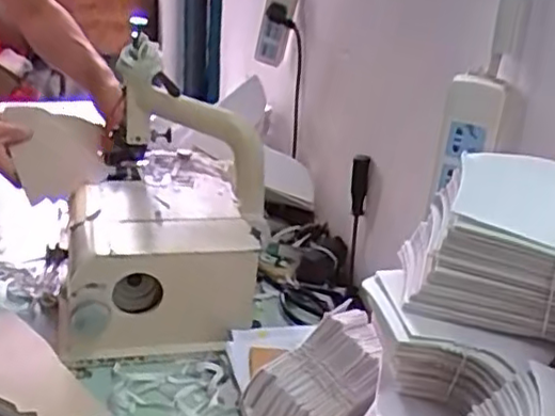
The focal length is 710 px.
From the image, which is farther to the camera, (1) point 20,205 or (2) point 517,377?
(1) point 20,205

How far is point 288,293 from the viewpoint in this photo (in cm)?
100.7

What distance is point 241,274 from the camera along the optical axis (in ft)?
2.824

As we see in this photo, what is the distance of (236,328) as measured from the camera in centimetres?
87.9

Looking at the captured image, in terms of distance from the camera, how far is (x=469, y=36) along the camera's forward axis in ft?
2.104

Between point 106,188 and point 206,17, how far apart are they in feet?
5.893

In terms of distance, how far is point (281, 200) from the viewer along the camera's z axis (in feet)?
3.803

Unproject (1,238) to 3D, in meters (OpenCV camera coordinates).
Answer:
(-0.430, 0.047, 1.104)

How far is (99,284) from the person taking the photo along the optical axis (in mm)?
801

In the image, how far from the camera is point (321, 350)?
2.305ft

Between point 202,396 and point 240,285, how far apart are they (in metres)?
0.141

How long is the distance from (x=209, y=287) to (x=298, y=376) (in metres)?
0.208

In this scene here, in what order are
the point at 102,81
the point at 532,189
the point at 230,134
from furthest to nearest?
1. the point at 102,81
2. the point at 230,134
3. the point at 532,189

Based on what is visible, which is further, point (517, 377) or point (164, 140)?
point (164, 140)

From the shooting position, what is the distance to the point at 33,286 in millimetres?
968

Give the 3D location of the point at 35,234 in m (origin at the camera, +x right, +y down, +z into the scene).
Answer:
(-0.382, 0.041, 1.118)

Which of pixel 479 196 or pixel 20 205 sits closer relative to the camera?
pixel 479 196

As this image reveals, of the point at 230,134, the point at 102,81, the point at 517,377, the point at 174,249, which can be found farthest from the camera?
the point at 102,81

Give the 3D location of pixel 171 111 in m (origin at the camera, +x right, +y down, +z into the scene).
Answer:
(-0.149, -0.136, 0.994)

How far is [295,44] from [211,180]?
1.040 ft

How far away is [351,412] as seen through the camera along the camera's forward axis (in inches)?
26.96

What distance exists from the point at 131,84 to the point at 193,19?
185.7cm

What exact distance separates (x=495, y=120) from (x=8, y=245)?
79.2 cm
